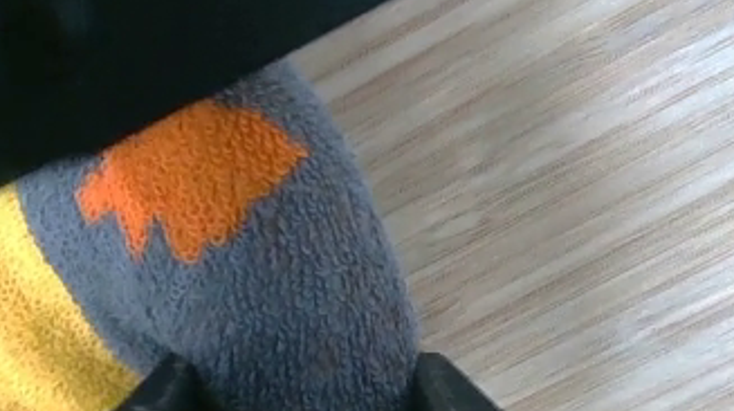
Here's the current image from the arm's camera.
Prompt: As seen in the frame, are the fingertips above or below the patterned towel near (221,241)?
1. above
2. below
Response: 2.

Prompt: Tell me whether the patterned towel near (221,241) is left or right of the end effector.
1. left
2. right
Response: 1.

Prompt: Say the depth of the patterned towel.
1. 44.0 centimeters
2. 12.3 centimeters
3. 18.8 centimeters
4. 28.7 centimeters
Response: 2.

